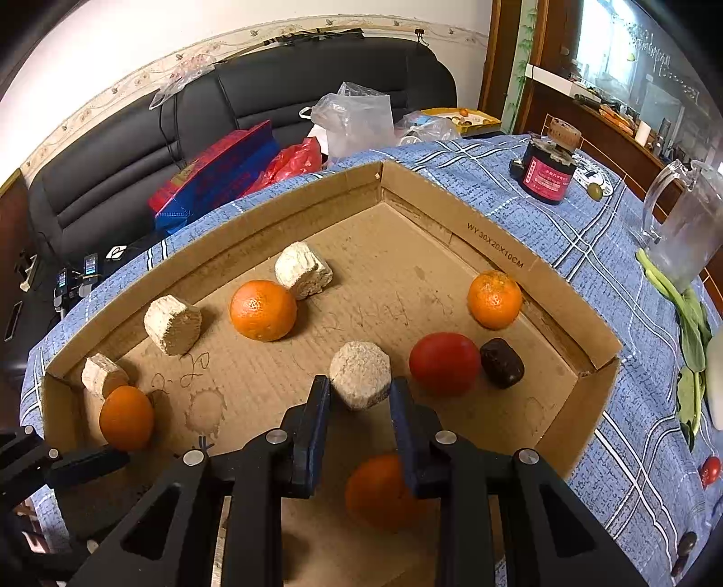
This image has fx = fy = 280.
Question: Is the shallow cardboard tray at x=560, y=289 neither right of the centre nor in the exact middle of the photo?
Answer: No

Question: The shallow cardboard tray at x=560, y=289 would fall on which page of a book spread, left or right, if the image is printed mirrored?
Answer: Left

